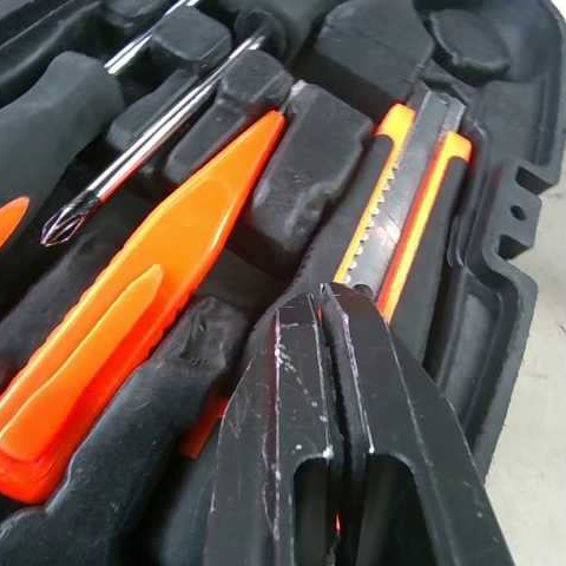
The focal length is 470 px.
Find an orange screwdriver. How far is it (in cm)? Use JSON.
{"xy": [19, 448], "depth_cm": 8.0}
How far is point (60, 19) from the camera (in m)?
0.118
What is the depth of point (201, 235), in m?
0.103
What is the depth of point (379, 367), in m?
0.065
